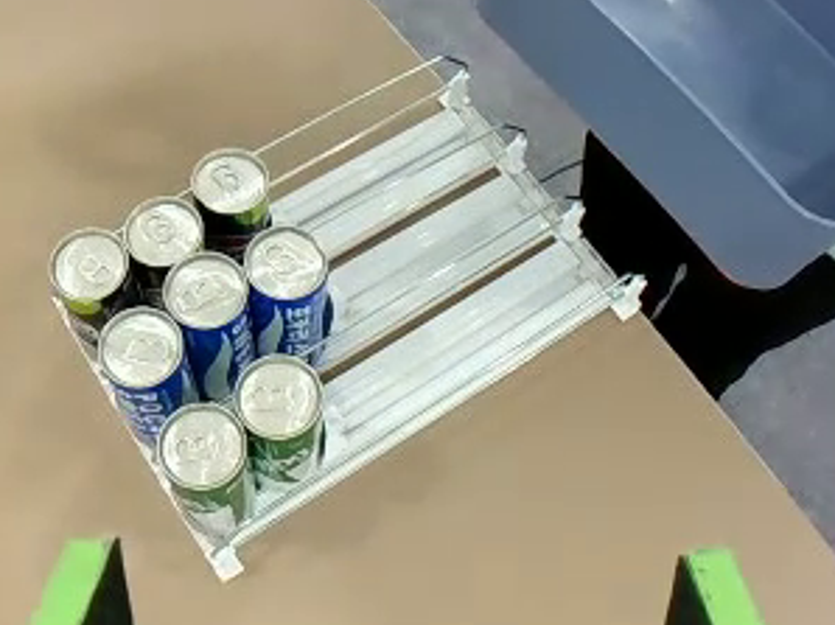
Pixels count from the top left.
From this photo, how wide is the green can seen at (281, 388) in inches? 2
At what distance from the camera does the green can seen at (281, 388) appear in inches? 23
